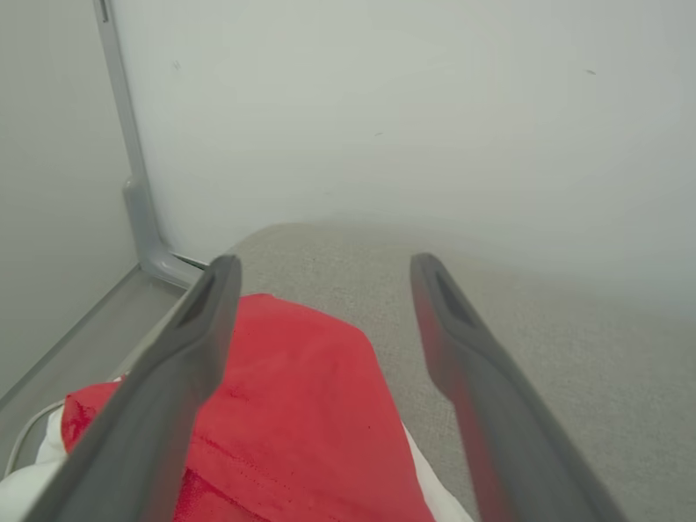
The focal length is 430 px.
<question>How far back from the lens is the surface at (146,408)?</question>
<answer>~67 millimetres</answer>
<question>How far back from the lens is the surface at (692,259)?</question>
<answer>~496 millimetres</answer>
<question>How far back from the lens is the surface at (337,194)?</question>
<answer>~622 millimetres</answer>
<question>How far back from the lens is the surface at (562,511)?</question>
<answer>~54 millimetres</answer>
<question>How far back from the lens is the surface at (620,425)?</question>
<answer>~300 millimetres</answer>
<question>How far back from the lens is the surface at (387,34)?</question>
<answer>~467 millimetres</answer>
